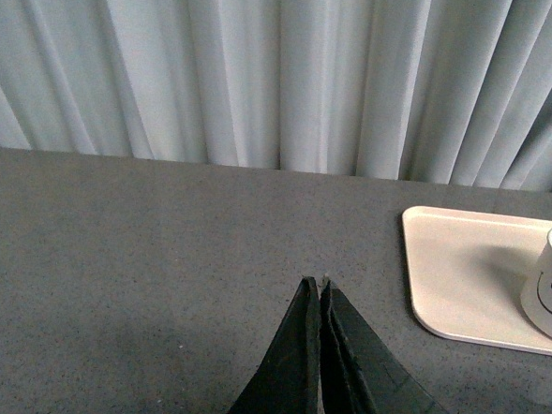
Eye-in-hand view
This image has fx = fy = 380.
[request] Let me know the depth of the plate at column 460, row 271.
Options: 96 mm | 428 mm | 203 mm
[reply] 428 mm
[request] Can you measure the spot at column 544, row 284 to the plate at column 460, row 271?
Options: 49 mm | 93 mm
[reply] 93 mm
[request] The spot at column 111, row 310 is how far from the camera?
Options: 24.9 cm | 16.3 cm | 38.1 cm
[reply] 38.1 cm
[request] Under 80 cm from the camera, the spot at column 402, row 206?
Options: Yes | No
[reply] Yes
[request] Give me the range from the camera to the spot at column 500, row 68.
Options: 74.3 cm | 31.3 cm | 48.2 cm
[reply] 48.2 cm
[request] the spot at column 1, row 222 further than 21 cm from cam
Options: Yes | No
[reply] Yes
